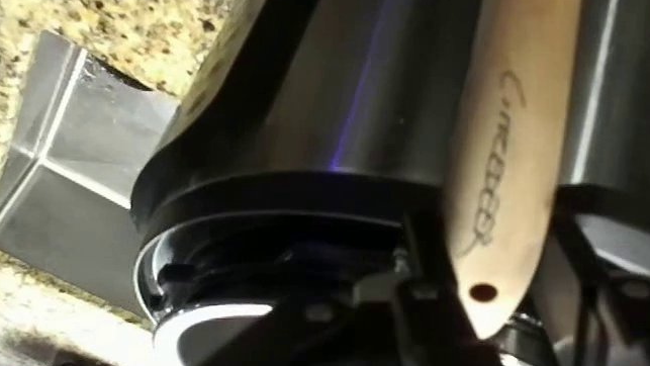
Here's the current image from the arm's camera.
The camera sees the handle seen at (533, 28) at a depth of 0.147 m.
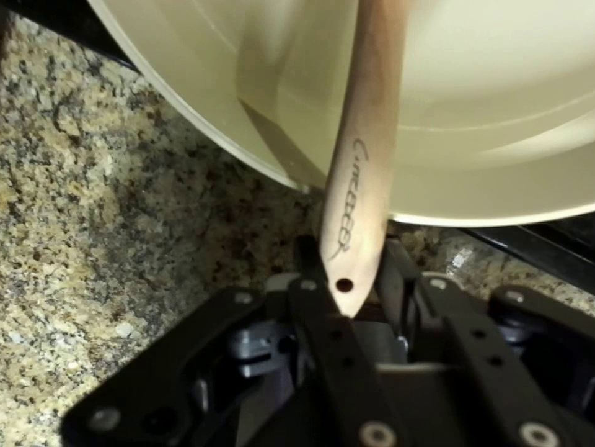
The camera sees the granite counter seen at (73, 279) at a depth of 0.334 m.
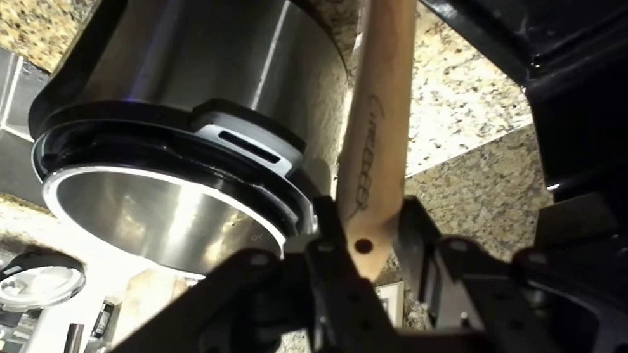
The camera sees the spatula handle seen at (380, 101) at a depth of 0.157 m.
